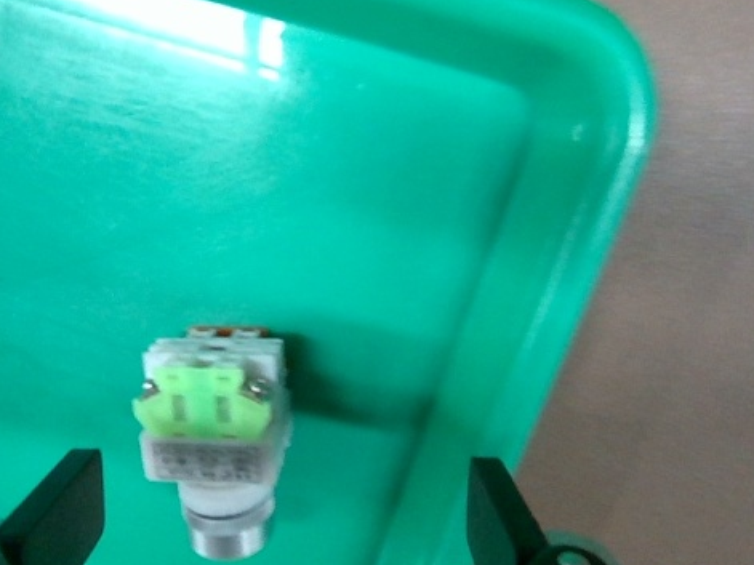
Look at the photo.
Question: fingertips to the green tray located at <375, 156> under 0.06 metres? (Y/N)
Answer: N.

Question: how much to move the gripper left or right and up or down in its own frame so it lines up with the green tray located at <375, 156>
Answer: Right 0.024 metres and up 0.089 metres.

